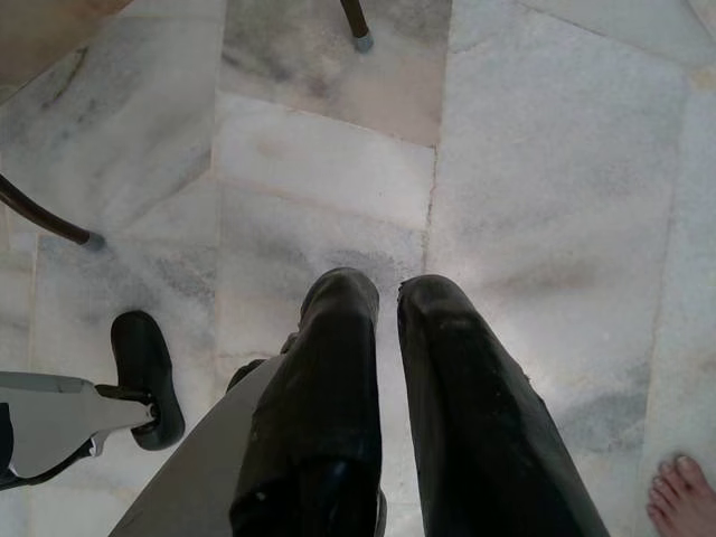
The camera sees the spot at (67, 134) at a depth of 64.0 cm.
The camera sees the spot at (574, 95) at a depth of 61.9 cm.
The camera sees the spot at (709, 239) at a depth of 62.0 cm.
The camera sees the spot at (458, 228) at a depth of 62.6 cm.
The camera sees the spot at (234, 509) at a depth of 6.4 cm.
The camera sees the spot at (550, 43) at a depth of 61.7 cm.
